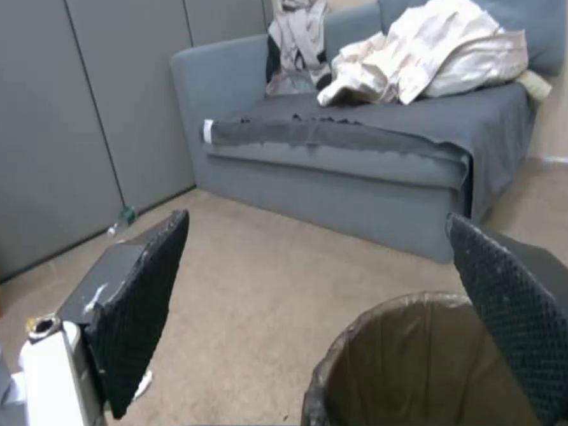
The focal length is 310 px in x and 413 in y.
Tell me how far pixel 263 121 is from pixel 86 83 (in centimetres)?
86.4

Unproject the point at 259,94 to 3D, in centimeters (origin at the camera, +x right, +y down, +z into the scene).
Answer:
(-13.6, -49.8, 178.0)

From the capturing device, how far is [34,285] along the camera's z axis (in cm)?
122.0

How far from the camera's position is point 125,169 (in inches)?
62.12

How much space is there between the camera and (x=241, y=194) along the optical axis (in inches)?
58.09

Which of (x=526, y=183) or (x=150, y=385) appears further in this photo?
(x=526, y=183)

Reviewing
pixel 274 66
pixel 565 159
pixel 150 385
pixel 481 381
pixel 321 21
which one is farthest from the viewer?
pixel 274 66

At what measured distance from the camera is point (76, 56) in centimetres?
137.0

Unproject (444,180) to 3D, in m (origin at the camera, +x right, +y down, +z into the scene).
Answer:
(0.383, -0.057, 0.744)

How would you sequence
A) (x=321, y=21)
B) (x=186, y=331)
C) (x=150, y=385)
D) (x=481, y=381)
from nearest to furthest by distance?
(x=481, y=381)
(x=150, y=385)
(x=186, y=331)
(x=321, y=21)

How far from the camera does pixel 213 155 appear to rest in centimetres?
154.3

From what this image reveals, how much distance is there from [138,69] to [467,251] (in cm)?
172.3

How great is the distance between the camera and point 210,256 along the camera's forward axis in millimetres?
1124

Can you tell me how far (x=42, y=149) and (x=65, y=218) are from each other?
242 mm

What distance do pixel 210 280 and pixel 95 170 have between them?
0.876 meters

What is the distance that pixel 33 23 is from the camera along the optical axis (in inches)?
49.57

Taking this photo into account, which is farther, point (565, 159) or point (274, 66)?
point (274, 66)

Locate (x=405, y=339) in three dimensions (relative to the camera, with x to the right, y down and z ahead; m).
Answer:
(0.139, 0.109, 0.354)

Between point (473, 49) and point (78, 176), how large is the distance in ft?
5.294

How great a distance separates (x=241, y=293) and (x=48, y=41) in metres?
1.182

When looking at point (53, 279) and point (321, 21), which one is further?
point (321, 21)

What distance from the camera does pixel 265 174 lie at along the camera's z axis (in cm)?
128.5

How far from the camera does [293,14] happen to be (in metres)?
1.665
